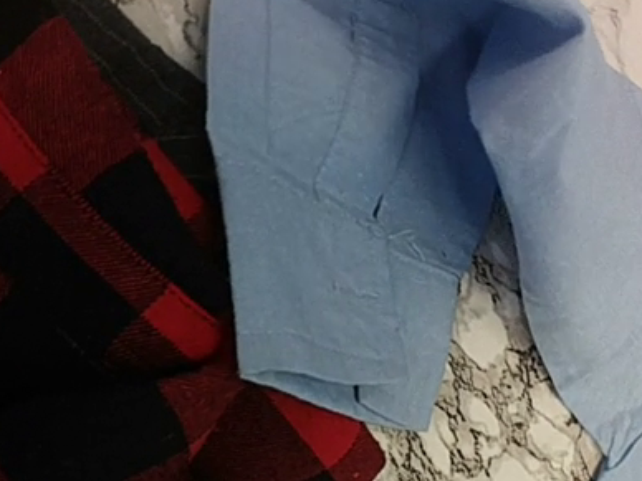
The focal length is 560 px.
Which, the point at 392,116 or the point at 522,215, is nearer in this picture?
the point at 522,215

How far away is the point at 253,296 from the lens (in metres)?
0.12

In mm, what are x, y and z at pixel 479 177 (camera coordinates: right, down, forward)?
(61, -25, 210)

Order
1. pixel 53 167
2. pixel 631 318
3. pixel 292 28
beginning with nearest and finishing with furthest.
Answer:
1. pixel 53 167
2. pixel 292 28
3. pixel 631 318

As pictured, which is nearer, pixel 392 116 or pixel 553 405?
pixel 392 116

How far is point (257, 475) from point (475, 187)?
0.13 metres

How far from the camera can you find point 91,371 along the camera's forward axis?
0.372 ft

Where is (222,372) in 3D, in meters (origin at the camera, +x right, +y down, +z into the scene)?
(-0.022, 0.030, 0.122)

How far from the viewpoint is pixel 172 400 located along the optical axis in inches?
4.46

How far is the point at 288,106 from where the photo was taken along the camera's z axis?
0.17 meters

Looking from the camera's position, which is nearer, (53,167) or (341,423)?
(53,167)

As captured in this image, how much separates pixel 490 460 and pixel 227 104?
0.17m

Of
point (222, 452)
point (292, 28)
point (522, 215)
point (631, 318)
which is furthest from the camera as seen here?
point (631, 318)

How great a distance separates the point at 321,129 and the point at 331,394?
0.269ft

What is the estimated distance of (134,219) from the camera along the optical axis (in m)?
0.12

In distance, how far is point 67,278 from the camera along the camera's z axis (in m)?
0.11

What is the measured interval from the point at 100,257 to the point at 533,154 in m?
0.12

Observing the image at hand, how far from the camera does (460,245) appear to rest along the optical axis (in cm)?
20.6

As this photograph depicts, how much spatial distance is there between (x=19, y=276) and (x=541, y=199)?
141 mm

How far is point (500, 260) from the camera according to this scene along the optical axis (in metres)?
0.22

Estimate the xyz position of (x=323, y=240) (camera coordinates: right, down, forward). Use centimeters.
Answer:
(0.1, 0.0, 16.0)

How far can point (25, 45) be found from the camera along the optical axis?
11.2 centimetres

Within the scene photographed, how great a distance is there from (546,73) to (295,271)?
0.09 m
